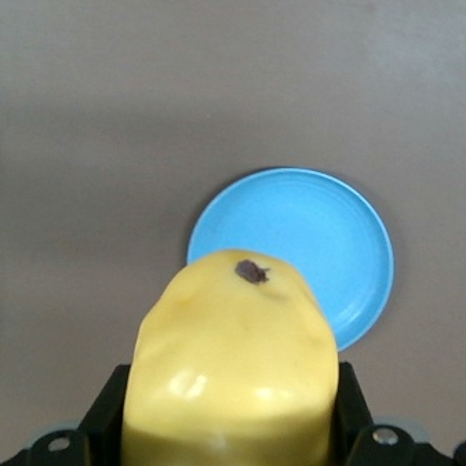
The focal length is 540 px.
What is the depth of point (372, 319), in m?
0.525
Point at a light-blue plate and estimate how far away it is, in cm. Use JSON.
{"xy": [301, 217], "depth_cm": 52.1}
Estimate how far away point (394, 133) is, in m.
0.505
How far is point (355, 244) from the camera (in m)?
0.523
